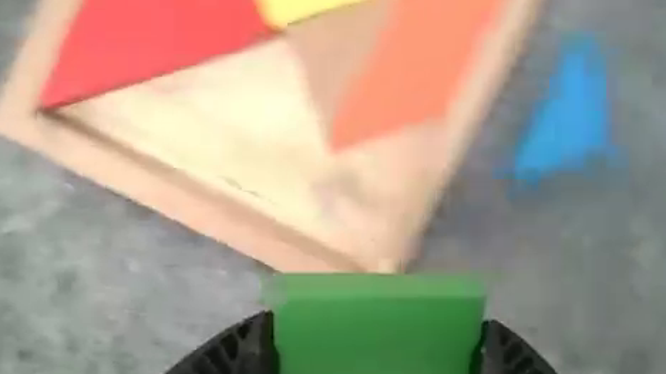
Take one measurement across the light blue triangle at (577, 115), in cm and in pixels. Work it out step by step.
Real span: about 3.7 cm
Edges: (550, 174), (603, 60)
Span in pixels = sqrt((603 - 550)^2 + (174 - 60)^2) = 126 px
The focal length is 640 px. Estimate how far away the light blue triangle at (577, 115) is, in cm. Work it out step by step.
Depth = focal length * real span / span in pixels = 640 * 3.7 / 126 = 18.8 cm
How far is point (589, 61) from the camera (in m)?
0.191
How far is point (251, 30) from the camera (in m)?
0.180
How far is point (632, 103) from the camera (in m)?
0.202
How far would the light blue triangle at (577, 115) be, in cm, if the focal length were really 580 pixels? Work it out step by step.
Depth = focal length * real span / span in pixels = 580 * 3.7 / 126 = 17.0 cm
